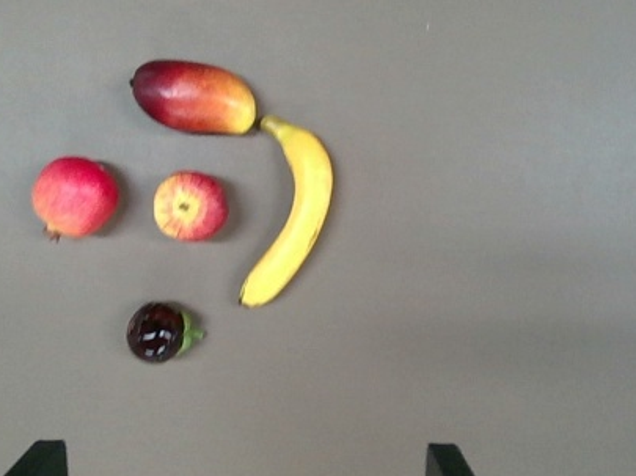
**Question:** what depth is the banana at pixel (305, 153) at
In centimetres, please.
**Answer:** 59 cm

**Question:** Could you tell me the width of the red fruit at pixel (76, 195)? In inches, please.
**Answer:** 3 in

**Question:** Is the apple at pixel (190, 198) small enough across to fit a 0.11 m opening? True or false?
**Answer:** true

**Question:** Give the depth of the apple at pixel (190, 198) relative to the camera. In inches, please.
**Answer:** 22 in

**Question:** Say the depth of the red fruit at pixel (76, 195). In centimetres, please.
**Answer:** 57 cm

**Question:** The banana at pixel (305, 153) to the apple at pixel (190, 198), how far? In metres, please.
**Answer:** 0.12 m

